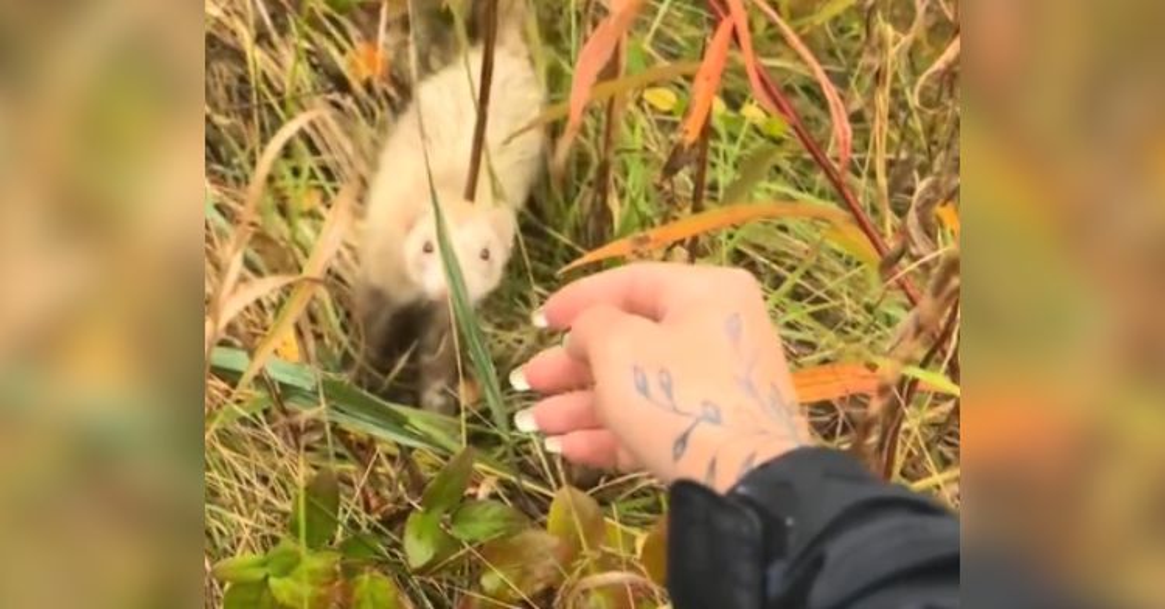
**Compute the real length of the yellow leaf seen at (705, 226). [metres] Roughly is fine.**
0.2 metres

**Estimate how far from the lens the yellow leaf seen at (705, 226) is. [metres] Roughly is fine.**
1.4 metres

